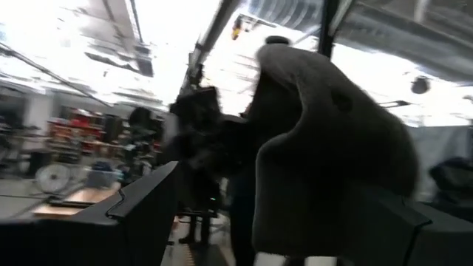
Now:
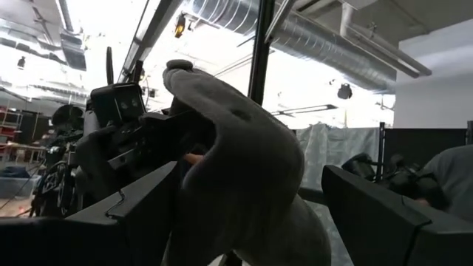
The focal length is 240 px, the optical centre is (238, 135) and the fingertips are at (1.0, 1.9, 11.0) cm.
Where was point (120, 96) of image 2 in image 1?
[200, 101]
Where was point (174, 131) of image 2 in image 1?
[251, 134]
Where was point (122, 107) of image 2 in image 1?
[201, 111]
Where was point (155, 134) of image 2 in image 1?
[232, 137]
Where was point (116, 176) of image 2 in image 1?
[194, 176]
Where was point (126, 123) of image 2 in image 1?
[205, 126]
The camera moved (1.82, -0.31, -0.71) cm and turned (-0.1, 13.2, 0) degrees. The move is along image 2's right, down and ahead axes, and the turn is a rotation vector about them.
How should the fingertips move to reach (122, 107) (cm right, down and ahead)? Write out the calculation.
Match in image 1: (201, 111)
Lens distortion: small, but there's too little parallax to triangulate reliably
Estimated depth ≈ 27.3 cm
Right of the camera = (x - centre x) * depth / focal length = (122 - 238) * 27.3 / 240 = -13.2 cm
Down from the camera = (y - centre y) * depth / focal length = (107 - 135) * 27.3 / 240 = -3.2 cm
From the fingertips = (right, down, depth) - fingertips = (-13.2, -3.2, 27.3) - (1.0, 1.9, 11.0) = (-14.2, -5.1, 16.3) cm
Between the fingers? no
